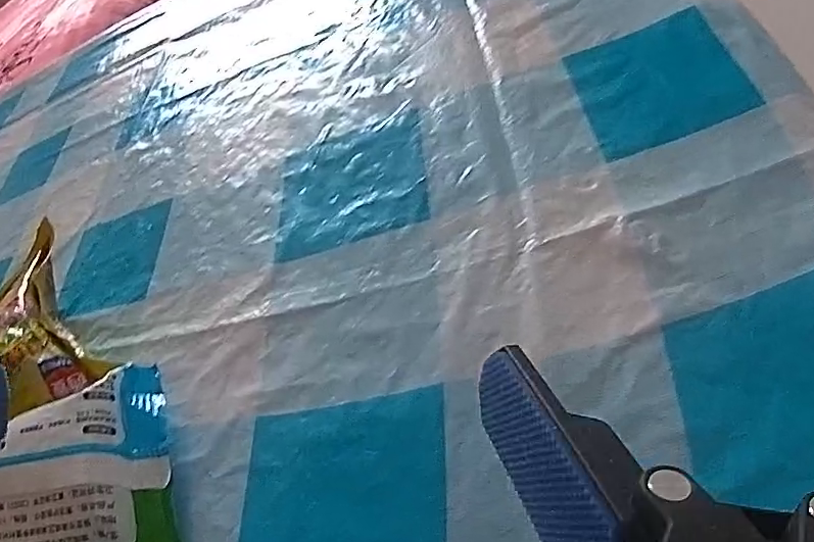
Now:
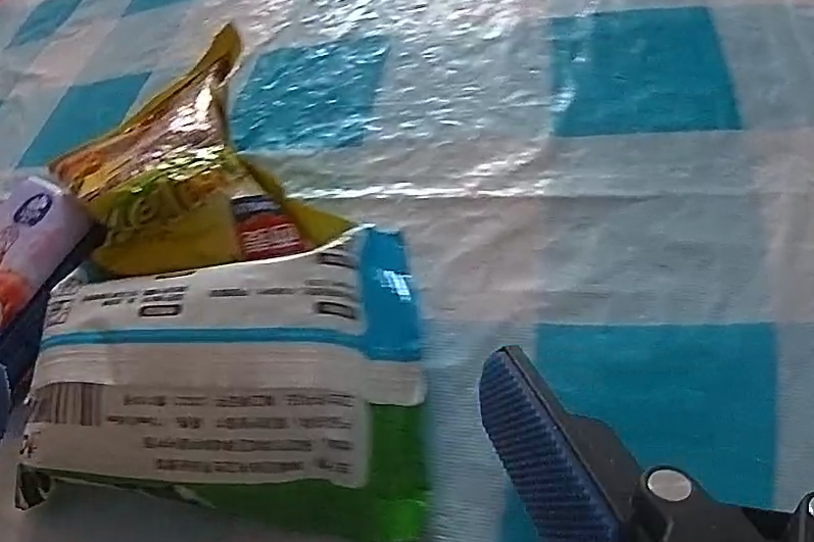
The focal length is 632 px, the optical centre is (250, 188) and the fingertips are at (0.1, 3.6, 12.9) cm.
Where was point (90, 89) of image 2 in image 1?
out of view
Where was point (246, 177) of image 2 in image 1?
[49, 343]
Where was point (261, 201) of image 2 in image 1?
[59, 359]
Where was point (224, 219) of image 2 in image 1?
[36, 377]
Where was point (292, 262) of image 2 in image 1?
[69, 401]
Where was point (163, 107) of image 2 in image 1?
[4, 295]
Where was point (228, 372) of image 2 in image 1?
[35, 481]
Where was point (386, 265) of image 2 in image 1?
[142, 392]
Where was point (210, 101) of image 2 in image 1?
[26, 288]
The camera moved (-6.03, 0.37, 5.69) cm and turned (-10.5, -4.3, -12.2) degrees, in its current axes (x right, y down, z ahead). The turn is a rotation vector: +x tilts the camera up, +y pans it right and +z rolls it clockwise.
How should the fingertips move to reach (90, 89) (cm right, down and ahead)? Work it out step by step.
Same point in image 1: out of view, so can't triangulate
Estimated depth ≈ 29.9 cm
Right of the camera ≈ -7.8 cm
Down from the camera ≈ -4.8 cm
Offset = (right, down, depth) - fingertips = (-7.8, -4.8, 29.9) - (0.1, 3.6, 12.9) = (-7.9, -8.4, 17.0) cm
Would closing now pinch that exact spot? no
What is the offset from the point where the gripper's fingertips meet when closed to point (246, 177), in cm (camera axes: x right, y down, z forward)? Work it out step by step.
Same point in image 1: (49, 343)
Lens distortion: too large to triangulate
Estimated depth ≈ 16.6 cm
Right of the camera = (x - centre x) · depth / focal length = (246 - 250) · 16.6 / 632 = -0.1 cm
Down from the camera = (y - centre y) · depth / focal length = (177 - 188) · 16.6 / 632 = -0.3 cm
Offset = (right, down, depth) - fingertips = (-0.1, -0.3, 16.6) - (0.1, 3.6, 12.9) = (-0.2, -3.9, 3.7) cm
Would closing now pinch that exact spot? no
